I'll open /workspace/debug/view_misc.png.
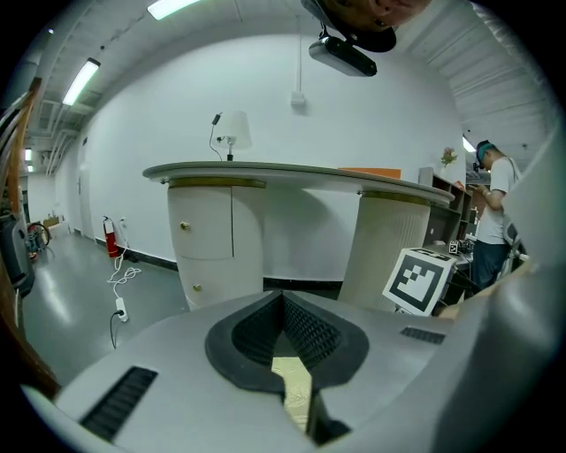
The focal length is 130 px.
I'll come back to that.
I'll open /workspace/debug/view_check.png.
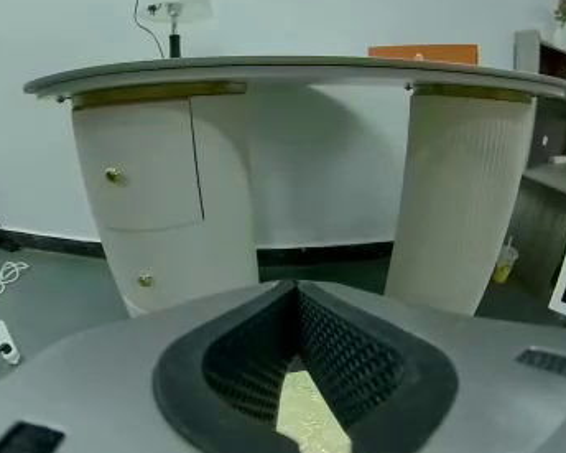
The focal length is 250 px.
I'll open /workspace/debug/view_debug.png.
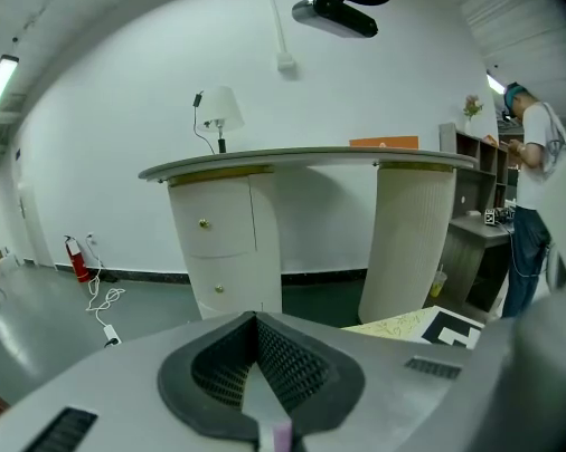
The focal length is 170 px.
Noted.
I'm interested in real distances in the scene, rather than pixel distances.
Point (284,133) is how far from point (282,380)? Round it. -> ~0.96 m
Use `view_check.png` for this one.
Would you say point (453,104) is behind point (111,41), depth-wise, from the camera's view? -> No
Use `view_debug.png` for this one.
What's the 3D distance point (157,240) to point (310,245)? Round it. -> ~1.01 m
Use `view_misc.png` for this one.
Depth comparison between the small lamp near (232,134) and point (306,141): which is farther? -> Point (306,141) sits farther back.
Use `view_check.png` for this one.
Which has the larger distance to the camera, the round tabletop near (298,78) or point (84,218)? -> Point (84,218), it's more distant.
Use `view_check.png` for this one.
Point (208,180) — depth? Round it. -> Point (208,180) sits about 0.44 m away.
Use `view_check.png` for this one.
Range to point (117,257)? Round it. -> Estimated at 0.48 m.
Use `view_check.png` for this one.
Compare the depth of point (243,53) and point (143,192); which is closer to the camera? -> The nearer one is point (143,192).
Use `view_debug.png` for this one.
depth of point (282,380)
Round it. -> It's 0.08 m away.
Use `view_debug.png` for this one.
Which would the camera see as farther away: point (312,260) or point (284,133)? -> Point (312,260) is the more distant one.
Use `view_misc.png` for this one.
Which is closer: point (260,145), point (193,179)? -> Point (193,179).
